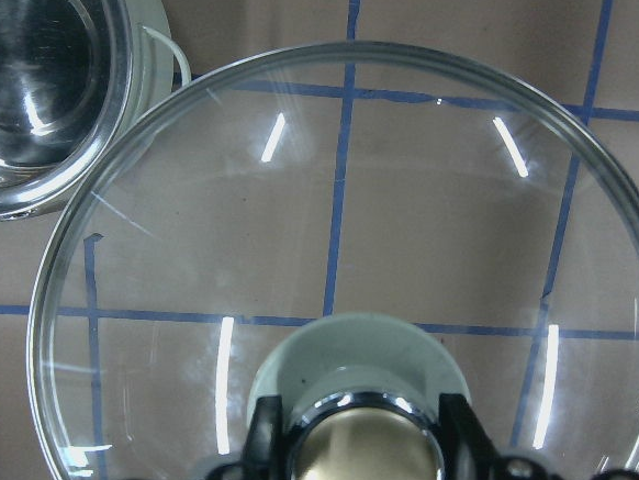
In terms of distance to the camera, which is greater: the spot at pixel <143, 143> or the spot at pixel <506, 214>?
The spot at pixel <506, 214>.

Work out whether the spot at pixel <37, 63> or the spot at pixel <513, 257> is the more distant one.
The spot at pixel <513, 257>.

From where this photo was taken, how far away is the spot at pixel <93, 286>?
480 millimeters.

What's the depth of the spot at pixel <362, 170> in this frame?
498 millimeters.

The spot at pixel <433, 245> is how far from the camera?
524 millimeters.

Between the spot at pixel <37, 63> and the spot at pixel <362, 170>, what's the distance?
298 millimeters.

